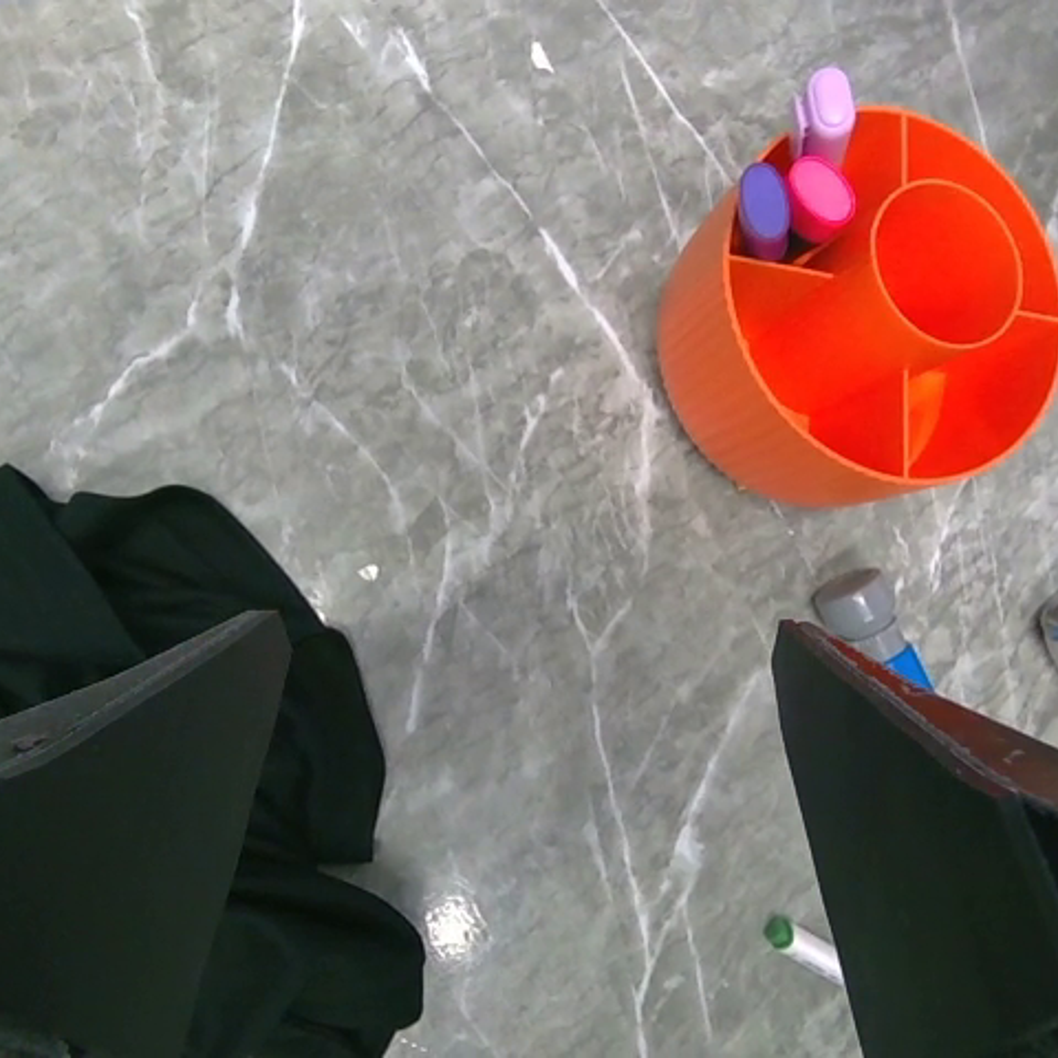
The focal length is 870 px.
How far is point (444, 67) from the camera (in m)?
0.389
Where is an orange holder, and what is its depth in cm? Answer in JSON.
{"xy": [869, 369], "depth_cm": 32.3}
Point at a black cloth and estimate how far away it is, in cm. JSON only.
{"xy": [18, 596], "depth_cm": 28.8}
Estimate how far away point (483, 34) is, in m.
0.396
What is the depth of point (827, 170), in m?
0.284
